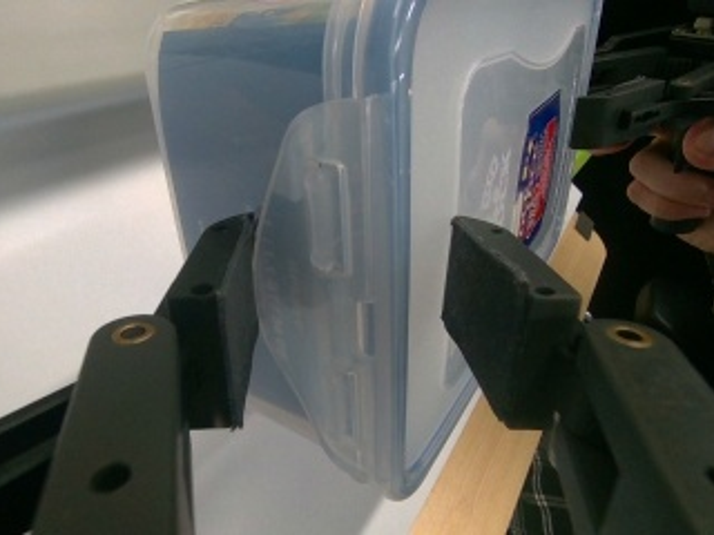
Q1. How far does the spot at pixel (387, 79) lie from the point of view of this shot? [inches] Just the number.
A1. 3.8

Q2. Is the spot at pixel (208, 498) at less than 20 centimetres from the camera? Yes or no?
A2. yes

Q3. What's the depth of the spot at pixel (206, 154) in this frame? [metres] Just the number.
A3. 0.144

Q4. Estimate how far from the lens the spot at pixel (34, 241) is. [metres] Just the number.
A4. 0.181

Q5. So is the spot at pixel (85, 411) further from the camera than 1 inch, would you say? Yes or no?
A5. yes

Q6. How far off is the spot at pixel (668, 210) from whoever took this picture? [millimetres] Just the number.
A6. 283

